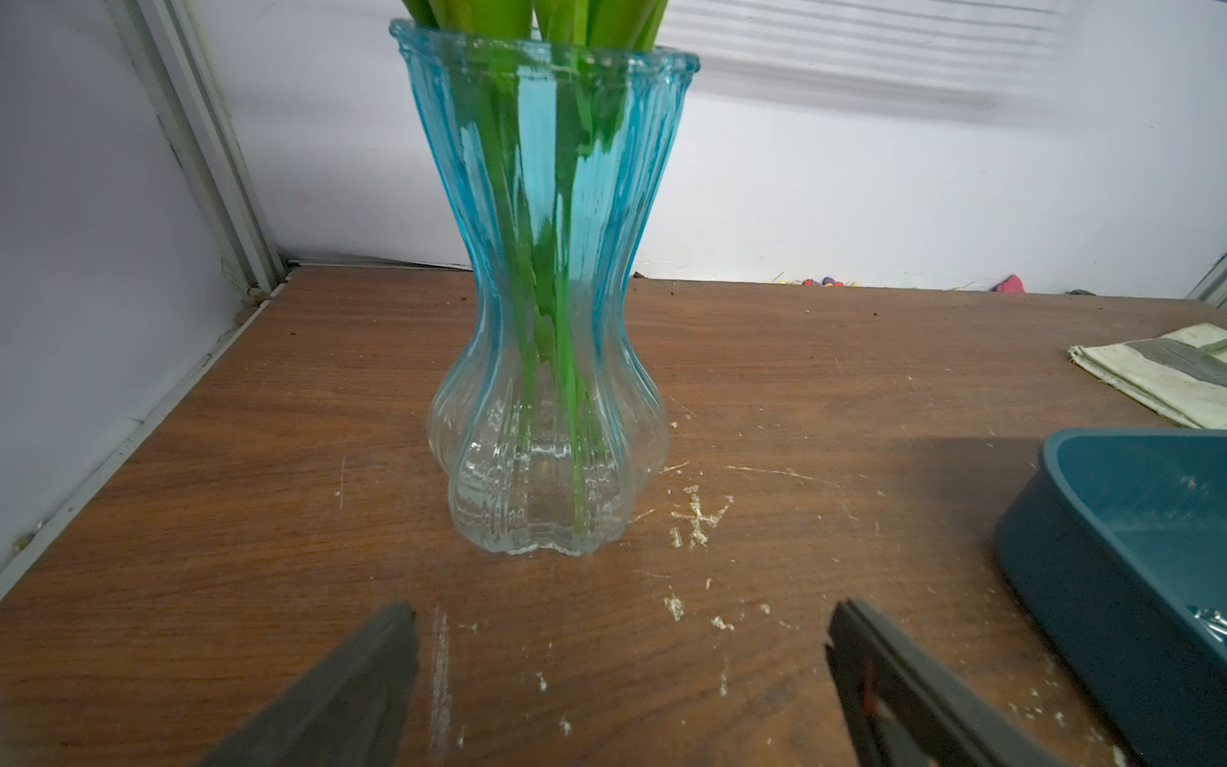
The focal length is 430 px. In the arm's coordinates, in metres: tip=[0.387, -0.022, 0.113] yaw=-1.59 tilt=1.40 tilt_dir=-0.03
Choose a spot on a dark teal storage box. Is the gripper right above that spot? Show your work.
Dark teal storage box: at (1109, 536)
Spot straight below the gripper: below the picture
Offset right in the picture ≈ 0.211 m
Offset up in the picture ≈ 0.061 m
Picture right, in the arm's axes = (cos(yaw), sin(yaw)) = (cos(-1.59), sin(-1.59)) = (-0.019, -1.000)
Picture up, in the arm's axes = (-sin(yaw), cos(yaw)) = (1.000, -0.019)
Move = offset right × picture right + offset up × picture up = 0.211 × (-0.019, -1.000) + 0.061 × (1.000, -0.019) = (0.057, -0.212) m
New position = tip + move = (0.387, -0.022) + (0.057, -0.212) = (0.444, -0.234) m
Distance to move = √(0.057² + (-0.212)²) = 0.220 m
Lined up (within 0.02 m)? 0.220 ≥ 0.02, so no
